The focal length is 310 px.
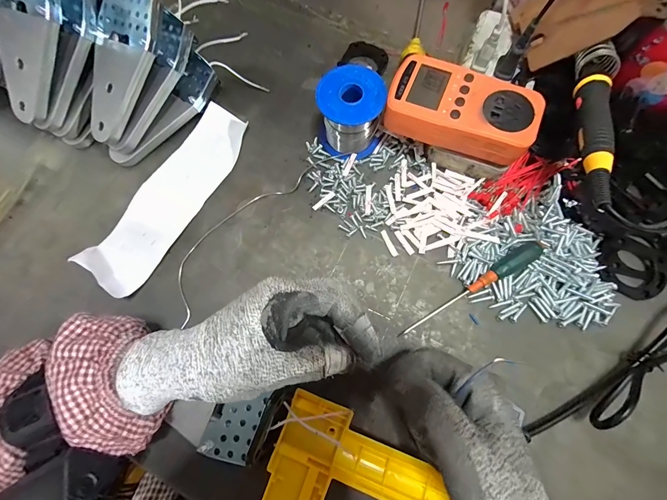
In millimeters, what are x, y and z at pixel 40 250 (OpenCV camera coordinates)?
(-288, 1, 302)

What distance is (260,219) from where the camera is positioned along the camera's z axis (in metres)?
0.310

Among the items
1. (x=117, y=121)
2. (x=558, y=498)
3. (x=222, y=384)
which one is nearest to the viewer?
(x=222, y=384)

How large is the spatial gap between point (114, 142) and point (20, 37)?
108 millimetres

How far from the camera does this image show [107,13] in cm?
28.5

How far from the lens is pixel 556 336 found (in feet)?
0.899

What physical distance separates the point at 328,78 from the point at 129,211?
0.233m

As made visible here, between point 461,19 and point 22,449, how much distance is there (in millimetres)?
576

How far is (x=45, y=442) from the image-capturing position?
0.206 m

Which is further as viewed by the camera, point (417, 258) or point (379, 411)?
point (417, 258)

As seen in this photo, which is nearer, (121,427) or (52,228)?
(121,427)

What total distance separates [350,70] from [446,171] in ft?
0.442

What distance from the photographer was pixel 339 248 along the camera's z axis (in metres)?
0.301

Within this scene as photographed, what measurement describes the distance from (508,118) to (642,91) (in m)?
0.167

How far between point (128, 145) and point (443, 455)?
371mm

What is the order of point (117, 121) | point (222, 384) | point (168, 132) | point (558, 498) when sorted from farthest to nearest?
1. point (168, 132)
2. point (117, 121)
3. point (558, 498)
4. point (222, 384)

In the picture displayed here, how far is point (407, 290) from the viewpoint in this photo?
28.9 cm

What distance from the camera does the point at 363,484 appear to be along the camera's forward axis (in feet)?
0.757

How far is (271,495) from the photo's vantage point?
0.782 feet

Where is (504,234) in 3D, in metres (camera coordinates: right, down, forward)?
(0.161, -0.014, 0.289)

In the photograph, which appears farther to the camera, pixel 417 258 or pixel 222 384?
pixel 417 258

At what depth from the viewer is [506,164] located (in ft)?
0.923

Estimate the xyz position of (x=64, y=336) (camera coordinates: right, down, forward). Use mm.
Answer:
(-179, 58, 204)
